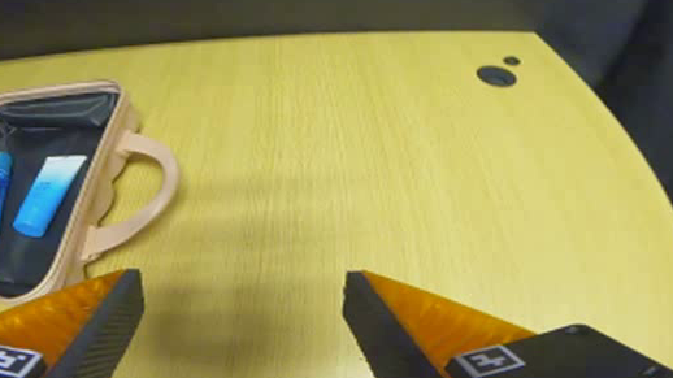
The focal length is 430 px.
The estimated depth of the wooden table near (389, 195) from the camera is 15.4 in.
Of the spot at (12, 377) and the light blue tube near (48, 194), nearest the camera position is the spot at (12, 377).
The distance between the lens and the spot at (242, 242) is 13.6 in.
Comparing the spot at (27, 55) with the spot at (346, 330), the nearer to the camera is the spot at (346, 330).
